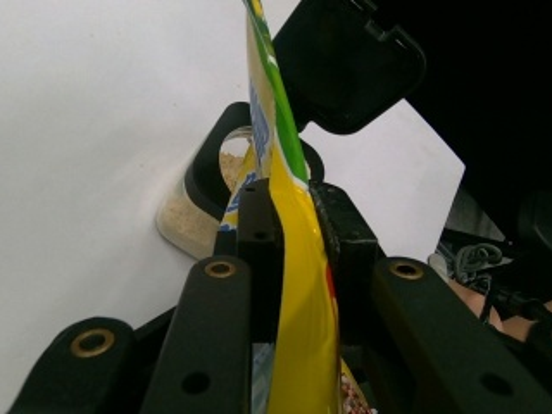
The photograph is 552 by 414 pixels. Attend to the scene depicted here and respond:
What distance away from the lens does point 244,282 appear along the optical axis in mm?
72

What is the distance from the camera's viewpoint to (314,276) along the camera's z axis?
0.263ft

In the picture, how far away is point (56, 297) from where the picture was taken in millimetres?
206

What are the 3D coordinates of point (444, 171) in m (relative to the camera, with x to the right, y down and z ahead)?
(0.200, -0.042, 0.460)

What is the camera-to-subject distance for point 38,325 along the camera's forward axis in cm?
19.8

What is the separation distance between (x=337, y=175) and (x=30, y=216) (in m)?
0.256

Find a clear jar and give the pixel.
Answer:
(209, 202)

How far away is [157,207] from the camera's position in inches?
10.11

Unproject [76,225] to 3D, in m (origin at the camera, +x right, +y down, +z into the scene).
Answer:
(-0.125, 0.011, 0.226)

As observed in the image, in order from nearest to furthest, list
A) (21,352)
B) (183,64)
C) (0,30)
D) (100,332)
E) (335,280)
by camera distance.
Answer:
(100,332) < (335,280) < (21,352) < (0,30) < (183,64)

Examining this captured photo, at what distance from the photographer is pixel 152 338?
0.069 m

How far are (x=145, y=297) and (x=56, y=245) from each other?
0.205 feet

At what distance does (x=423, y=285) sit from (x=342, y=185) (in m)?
0.293

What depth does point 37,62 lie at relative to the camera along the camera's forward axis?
0.248 meters

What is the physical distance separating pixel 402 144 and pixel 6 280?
396 millimetres

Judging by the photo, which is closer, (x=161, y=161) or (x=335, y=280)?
(x=335, y=280)

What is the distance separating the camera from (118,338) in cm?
5.9

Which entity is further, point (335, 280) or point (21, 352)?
point (21, 352)
